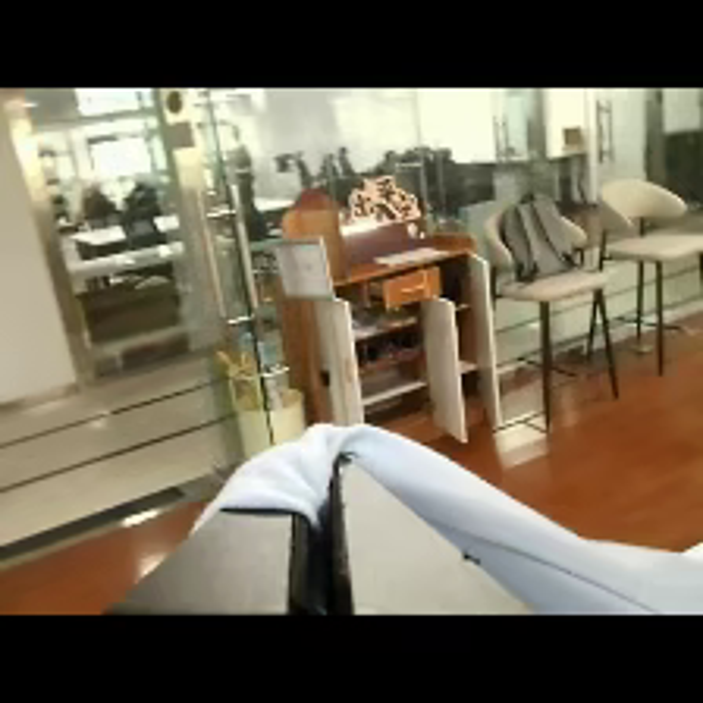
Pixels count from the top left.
1. How far away does the point at (519, 252) sit from the point where this was shot? I need it in meters.
Around 3.5 m.
